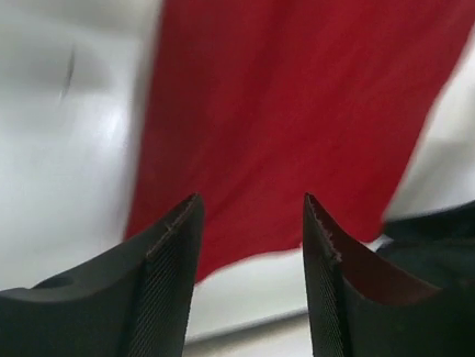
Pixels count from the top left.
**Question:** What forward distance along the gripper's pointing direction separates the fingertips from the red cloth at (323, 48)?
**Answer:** ~89 mm

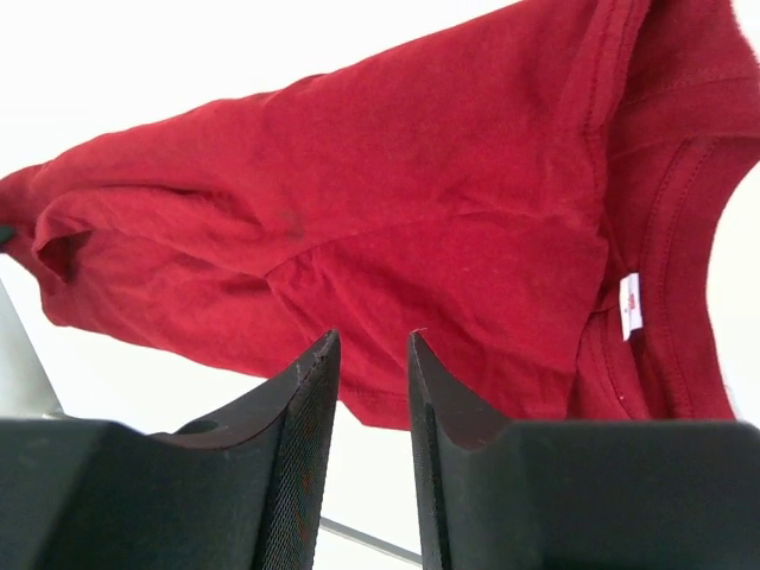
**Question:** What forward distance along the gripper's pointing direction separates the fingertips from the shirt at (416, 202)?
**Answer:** ~103 mm

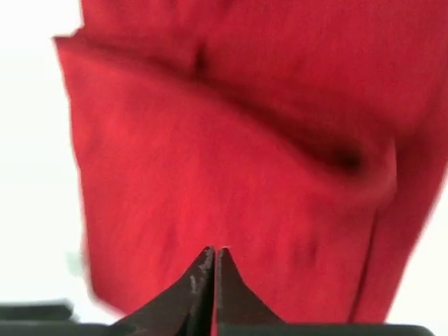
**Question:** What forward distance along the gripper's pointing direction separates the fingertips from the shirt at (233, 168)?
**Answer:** ~87 mm

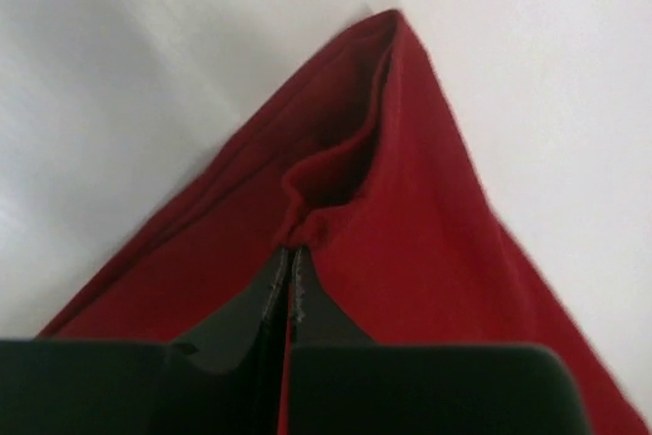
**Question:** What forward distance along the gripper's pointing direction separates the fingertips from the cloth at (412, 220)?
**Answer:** ~56 mm

